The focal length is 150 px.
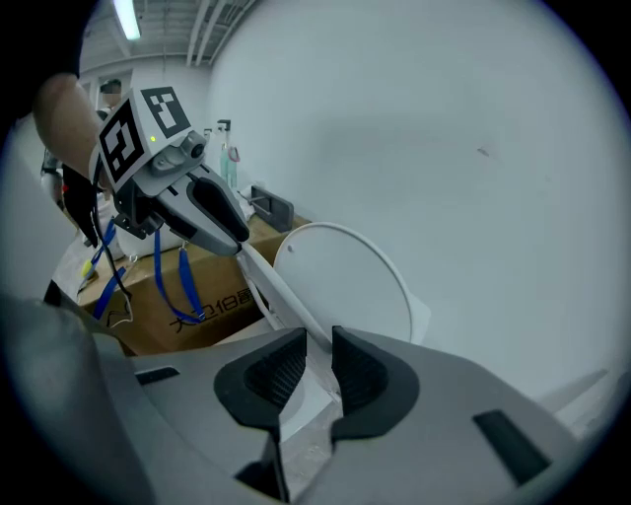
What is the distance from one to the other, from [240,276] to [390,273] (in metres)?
0.47

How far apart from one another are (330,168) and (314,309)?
0.44 meters

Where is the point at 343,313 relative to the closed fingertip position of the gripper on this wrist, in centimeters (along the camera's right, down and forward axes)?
(5.2, 5.6, 15.3)

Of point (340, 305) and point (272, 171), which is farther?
point (272, 171)

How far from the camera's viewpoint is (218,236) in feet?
0.44

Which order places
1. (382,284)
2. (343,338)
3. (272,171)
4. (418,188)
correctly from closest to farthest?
(343,338)
(382,284)
(418,188)
(272,171)

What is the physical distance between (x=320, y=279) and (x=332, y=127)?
1.569ft

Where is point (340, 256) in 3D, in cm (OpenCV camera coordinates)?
(3.6, 0.6, 24.2)

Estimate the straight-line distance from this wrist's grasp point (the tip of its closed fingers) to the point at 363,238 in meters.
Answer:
0.15

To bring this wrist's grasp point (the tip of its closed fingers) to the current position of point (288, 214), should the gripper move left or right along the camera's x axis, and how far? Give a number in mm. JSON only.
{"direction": "left", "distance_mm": 100}

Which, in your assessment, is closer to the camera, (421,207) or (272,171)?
(421,207)

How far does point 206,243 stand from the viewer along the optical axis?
13.1 cm

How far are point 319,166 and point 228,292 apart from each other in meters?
0.55

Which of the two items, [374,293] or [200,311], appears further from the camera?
[200,311]

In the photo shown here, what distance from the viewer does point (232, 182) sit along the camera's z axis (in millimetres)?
651

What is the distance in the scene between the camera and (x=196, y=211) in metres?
0.12

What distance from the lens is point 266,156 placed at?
70.4 cm

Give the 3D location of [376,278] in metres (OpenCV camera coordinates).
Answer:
(0.083, 0.036, 0.206)

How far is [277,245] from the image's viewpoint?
513mm

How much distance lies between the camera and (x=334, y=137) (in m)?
0.41

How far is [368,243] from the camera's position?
0.21 meters

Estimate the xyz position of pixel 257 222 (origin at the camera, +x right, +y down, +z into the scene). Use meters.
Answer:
(-0.239, -0.121, 0.550)

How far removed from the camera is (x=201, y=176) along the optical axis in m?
0.14

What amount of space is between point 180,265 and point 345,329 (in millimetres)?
416

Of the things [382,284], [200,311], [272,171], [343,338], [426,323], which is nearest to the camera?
[343,338]

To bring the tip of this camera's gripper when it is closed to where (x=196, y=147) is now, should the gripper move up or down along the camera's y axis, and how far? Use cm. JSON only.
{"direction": "up", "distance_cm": 16.5}

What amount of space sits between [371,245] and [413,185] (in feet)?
0.79
